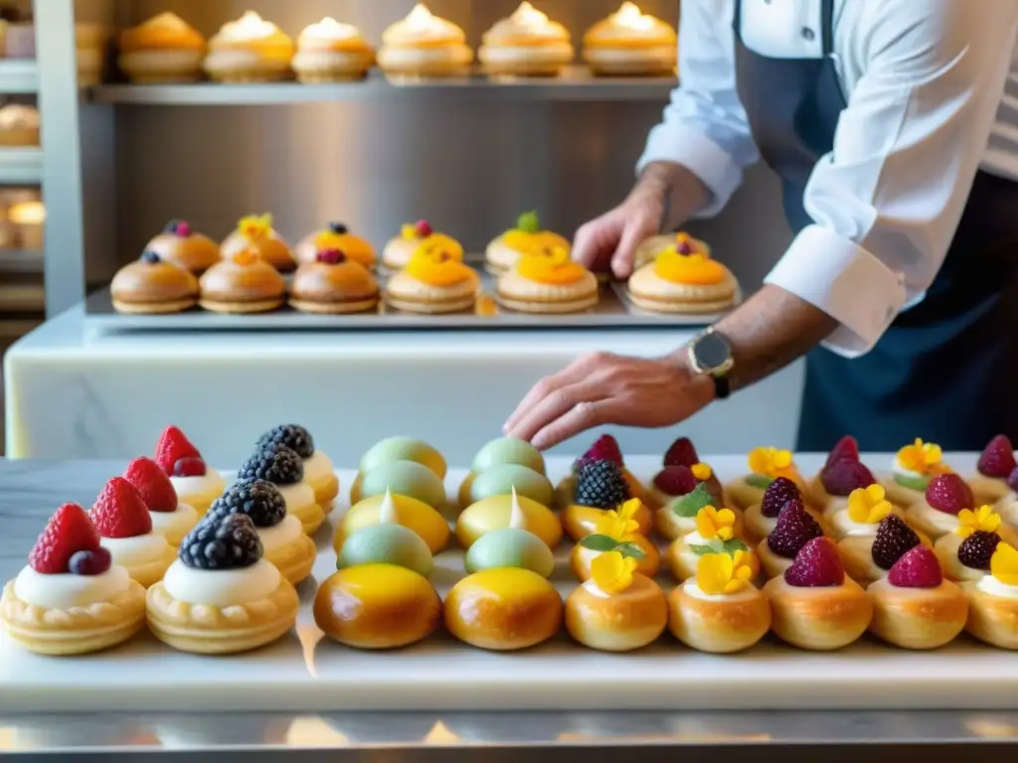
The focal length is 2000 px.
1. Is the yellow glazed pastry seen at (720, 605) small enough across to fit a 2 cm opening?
No
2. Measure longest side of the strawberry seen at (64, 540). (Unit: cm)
3.9
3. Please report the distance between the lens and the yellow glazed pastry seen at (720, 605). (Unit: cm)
103.5
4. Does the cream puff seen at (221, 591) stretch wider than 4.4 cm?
Yes
